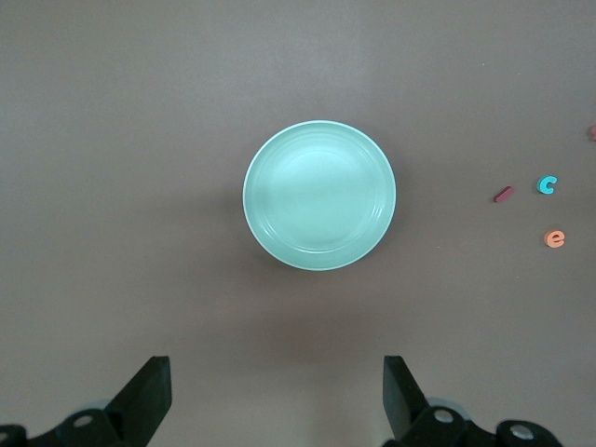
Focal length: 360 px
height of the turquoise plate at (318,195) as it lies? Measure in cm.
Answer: 2.2 centimeters.
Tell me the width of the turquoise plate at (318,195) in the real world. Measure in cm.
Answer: 19.7 centimeters.
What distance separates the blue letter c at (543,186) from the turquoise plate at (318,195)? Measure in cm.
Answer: 30.9 centimeters.
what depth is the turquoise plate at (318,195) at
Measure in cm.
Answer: 48.7 centimeters.
